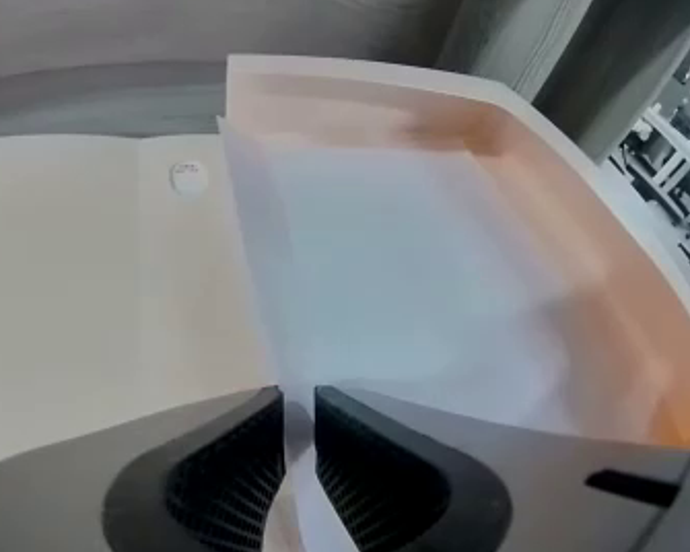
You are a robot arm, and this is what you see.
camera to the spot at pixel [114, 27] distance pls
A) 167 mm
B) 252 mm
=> A) 167 mm
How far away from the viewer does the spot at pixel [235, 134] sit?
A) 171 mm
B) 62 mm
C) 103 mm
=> A) 171 mm
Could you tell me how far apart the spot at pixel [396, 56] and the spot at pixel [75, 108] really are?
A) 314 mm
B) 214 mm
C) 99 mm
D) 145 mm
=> A) 314 mm
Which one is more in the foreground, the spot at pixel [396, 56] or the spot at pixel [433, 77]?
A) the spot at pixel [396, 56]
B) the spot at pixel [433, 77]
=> B) the spot at pixel [433, 77]
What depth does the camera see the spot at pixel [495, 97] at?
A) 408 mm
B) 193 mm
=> B) 193 mm
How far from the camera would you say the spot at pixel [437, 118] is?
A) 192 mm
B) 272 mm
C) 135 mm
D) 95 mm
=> A) 192 mm
